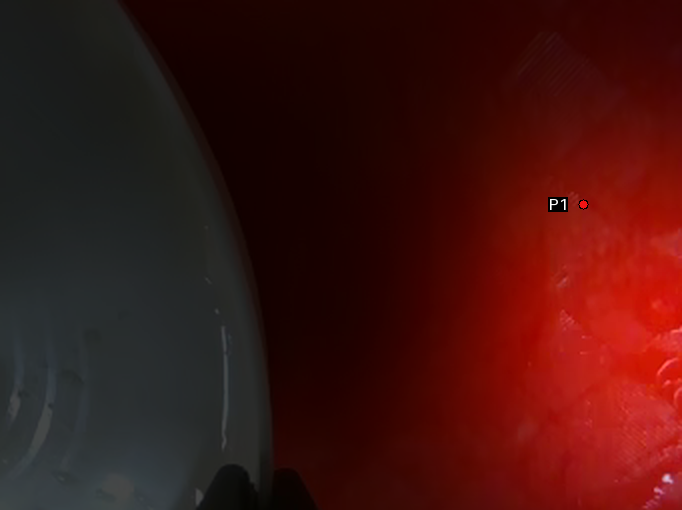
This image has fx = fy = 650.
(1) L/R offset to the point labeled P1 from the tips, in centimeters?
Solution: right 4.2 cm
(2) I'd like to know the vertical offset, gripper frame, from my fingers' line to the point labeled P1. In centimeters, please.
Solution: up 4.3 cm
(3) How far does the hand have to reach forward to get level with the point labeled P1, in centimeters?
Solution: roughly 0.7 cm
